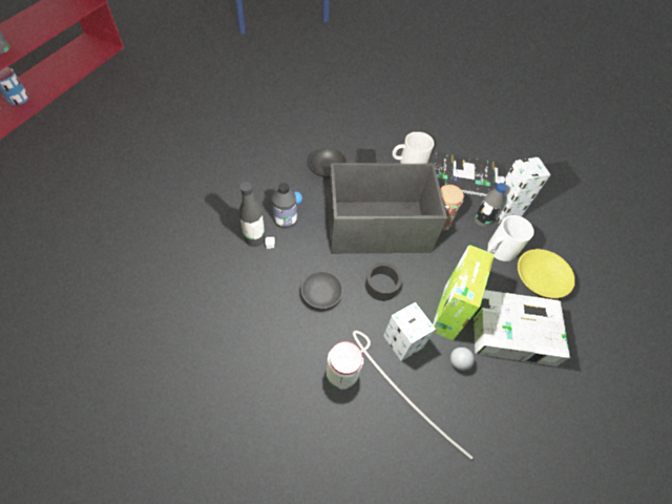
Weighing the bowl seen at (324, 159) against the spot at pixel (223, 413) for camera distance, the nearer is the spot at pixel (223, 413).
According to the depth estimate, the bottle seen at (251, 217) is 1.14 metres from the camera.
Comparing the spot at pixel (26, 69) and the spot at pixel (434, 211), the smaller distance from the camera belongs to the spot at pixel (434, 211).
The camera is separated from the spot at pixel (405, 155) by 1.43 metres.
